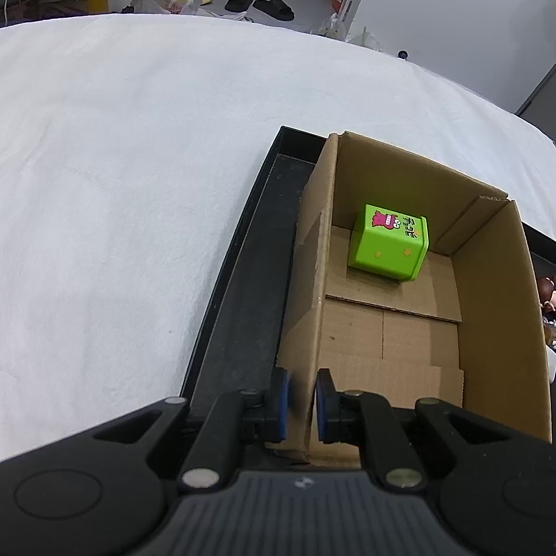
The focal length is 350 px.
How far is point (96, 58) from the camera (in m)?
0.341
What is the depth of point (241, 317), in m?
0.249
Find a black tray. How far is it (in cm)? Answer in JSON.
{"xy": [235, 349], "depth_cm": 23.8}
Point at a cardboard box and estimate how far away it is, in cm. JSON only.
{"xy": [458, 335], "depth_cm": 27.4}
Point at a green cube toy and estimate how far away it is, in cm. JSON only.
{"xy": [388, 242], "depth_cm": 24.3}
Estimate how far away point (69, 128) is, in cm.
28.5
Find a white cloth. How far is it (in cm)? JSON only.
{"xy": [100, 151], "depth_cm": 28.1}
